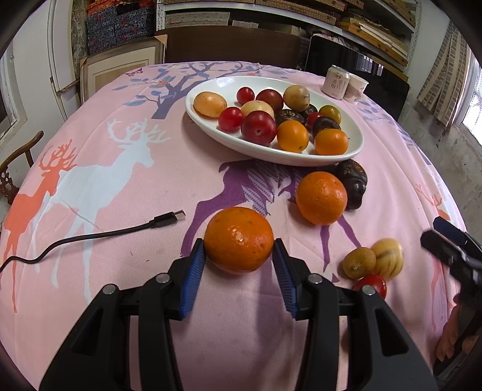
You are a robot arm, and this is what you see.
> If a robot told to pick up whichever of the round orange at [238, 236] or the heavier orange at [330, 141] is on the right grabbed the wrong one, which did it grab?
The round orange
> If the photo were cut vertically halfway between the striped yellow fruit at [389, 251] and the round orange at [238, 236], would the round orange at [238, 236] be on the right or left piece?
Left
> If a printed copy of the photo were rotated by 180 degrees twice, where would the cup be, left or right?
Right
